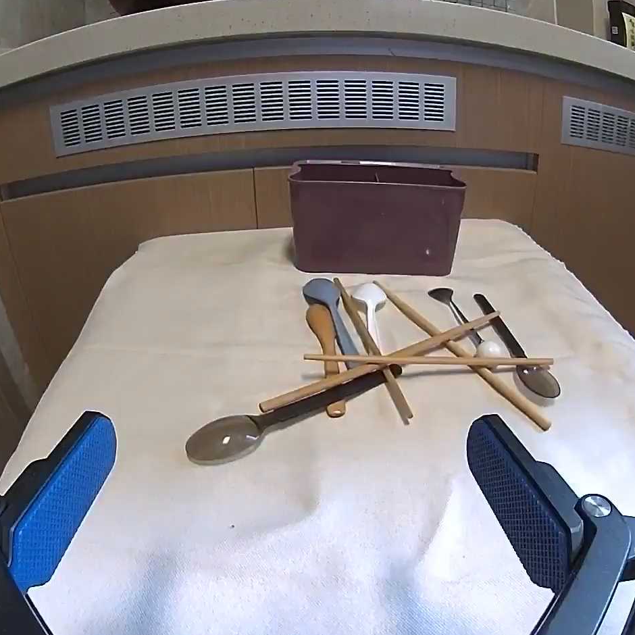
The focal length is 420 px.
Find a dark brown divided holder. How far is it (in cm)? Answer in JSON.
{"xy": [361, 217], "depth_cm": 41.9}
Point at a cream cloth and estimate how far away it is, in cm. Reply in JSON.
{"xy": [342, 567], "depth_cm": 17.3}
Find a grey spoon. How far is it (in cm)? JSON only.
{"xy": [538, 382], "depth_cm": 26.9}
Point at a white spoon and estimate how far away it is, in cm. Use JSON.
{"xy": [365, 293], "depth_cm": 39.0}
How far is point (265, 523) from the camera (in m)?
0.198
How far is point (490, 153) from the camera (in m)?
0.552
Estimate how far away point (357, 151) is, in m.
0.552
